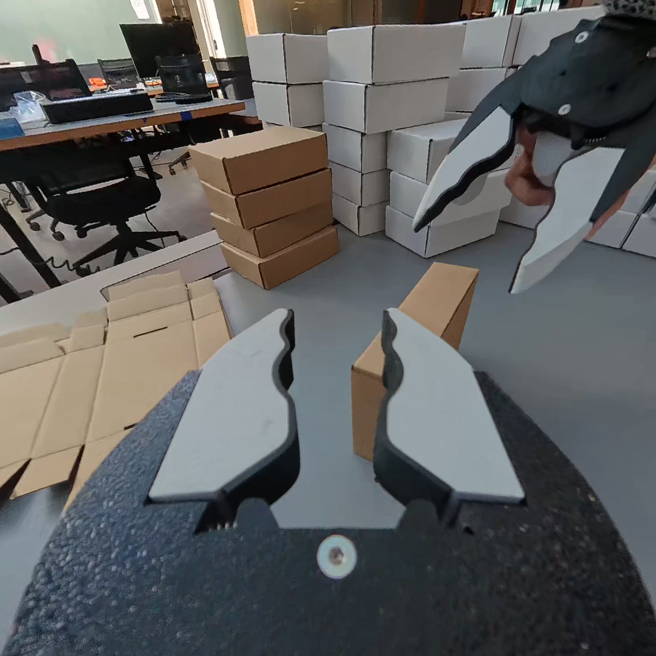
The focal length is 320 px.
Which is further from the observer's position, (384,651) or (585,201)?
(585,201)

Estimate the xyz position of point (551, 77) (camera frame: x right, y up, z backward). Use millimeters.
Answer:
(138, 154, -196)

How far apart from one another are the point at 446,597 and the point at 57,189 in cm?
249.5

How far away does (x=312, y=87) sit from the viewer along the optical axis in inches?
19.71

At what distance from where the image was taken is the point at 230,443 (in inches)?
2.79

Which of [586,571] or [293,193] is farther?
[293,193]

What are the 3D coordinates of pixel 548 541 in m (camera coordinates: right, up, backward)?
(0.038, -0.037, -0.052)

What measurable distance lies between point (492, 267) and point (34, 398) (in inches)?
22.96

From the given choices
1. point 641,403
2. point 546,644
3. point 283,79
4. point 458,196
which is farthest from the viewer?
point 283,79

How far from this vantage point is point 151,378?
0.343m

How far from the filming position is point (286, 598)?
0.043 metres

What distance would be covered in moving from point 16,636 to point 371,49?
1.717ft

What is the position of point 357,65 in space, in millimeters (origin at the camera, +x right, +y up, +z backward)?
(39, 339, -423)

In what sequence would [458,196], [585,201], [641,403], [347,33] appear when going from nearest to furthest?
1. [585,201]
2. [458,196]
3. [641,403]
4. [347,33]

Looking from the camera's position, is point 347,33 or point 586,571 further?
point 347,33

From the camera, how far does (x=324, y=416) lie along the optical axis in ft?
0.967

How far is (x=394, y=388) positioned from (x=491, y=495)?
0.146 ft

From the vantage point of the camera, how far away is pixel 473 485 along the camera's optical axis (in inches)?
2.39

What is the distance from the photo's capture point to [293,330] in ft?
0.397

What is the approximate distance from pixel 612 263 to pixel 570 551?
0.563 meters

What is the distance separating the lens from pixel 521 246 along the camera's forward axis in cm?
51.0

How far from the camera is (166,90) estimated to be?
3.231 m

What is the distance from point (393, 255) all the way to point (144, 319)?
37.6 cm
